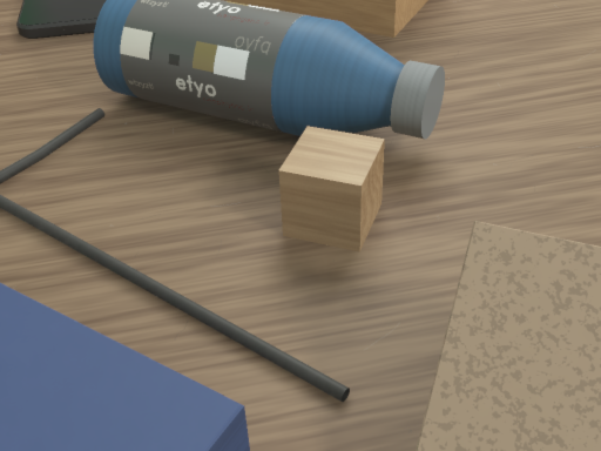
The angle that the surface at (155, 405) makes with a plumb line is 90°.
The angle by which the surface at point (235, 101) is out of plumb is 8°.
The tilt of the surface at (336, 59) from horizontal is 40°.
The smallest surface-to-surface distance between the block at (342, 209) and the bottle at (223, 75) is 2 cm.
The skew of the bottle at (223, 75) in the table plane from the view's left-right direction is 26°.
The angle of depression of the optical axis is 40°.
